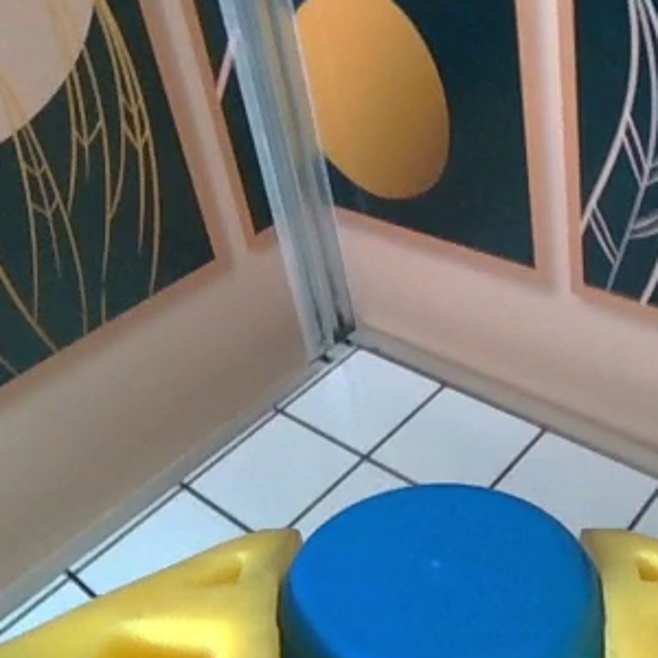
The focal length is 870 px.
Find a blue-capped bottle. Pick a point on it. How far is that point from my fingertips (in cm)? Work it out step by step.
Where the fingertips would meet: pixel (439, 581), depth ≈ 9.3 cm
Blue-capped bottle: pixel (444, 626), depth ≈ 7.3 cm
Forward = object depth - fingertip depth = 7.3 - 9.3 = -2.0 cm
Right of the fingertips ≈ 0.0 cm
Down from the fingertips ≈ -0.4 cm
Total distance = sqrt(forward^2 + right^2 + down^2) = sqrt((-2.0)^2 + 0.0^2 + (-0.4)^2) = 2.0 cm
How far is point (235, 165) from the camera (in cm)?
73.3
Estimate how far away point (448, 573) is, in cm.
7.8
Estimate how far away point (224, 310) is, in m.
0.76
